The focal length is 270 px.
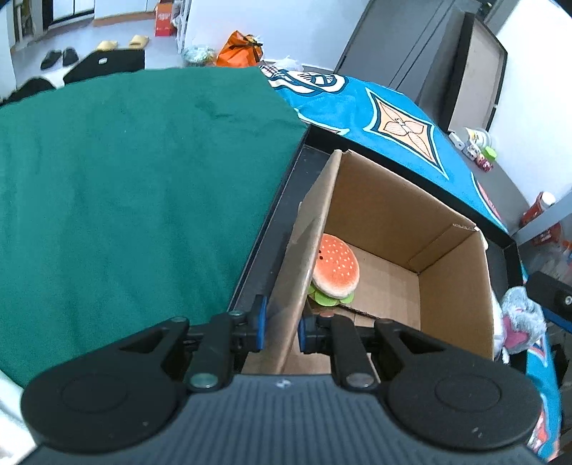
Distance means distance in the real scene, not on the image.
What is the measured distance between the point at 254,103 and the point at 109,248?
0.282 m

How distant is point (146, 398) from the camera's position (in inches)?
1.88

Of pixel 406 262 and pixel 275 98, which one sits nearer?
pixel 406 262

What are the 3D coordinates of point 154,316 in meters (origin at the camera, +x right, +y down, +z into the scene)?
(-0.098, 0.060, 0.184)

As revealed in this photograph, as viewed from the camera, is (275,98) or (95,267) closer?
(95,267)

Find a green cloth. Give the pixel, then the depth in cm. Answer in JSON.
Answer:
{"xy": [125, 186], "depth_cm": 23.2}

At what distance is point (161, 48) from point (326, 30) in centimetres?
97.3

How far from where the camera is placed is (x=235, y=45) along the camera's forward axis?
3.153ft

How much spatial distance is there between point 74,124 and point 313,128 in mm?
323

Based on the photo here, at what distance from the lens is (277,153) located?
1.027 feet

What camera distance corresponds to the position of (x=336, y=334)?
0.280 feet

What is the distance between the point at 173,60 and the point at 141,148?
1290 millimetres

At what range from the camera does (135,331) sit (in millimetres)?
173

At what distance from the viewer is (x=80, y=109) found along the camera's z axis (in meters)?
0.263

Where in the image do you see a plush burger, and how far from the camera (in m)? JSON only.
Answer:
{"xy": [336, 268], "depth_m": 0.197}

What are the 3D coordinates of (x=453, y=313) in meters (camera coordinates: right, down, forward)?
(0.142, 0.062, 0.182)

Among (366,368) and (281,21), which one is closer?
(366,368)

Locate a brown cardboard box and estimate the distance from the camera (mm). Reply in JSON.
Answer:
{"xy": [454, 272], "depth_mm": 198}

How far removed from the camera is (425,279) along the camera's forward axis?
0.240 metres

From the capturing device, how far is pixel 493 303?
240mm
